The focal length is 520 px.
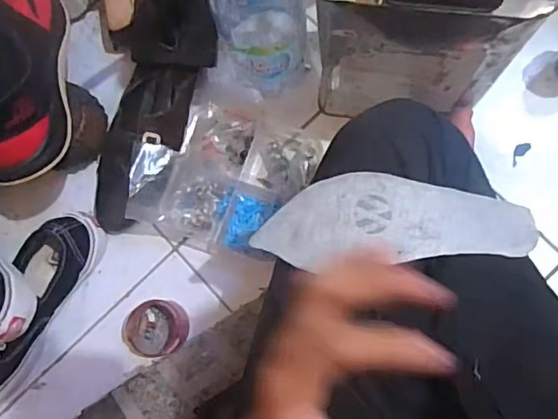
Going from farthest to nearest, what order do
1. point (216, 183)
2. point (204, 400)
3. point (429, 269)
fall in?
point (216, 183), point (204, 400), point (429, 269)

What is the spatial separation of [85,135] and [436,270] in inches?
16.02

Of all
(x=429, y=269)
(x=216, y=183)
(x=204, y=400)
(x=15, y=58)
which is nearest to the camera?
(x=429, y=269)

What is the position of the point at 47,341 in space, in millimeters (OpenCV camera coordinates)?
(-262, 149, 576)

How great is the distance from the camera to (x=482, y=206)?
393 millimetres

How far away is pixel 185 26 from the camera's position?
21.85 inches

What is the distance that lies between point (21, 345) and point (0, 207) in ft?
0.570

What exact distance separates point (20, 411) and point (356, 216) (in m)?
0.463

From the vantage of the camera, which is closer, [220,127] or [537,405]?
[537,405]

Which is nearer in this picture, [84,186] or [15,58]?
[15,58]

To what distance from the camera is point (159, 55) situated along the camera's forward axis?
0.568m

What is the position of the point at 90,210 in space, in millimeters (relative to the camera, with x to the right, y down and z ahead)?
(-220, 1, 602)

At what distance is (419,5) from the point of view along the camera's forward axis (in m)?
0.366

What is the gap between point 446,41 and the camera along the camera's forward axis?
400 millimetres

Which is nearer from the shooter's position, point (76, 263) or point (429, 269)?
point (429, 269)

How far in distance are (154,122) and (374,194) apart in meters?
0.293

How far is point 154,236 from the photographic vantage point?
593mm

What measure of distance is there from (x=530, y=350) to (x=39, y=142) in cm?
45.9

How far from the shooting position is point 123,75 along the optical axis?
2.087 ft

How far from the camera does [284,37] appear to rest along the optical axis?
0.559 metres

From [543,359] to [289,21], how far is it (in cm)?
40.1

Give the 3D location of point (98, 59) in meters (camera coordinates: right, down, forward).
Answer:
(-0.226, -0.187, 0.651)

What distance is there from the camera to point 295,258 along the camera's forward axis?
0.395m
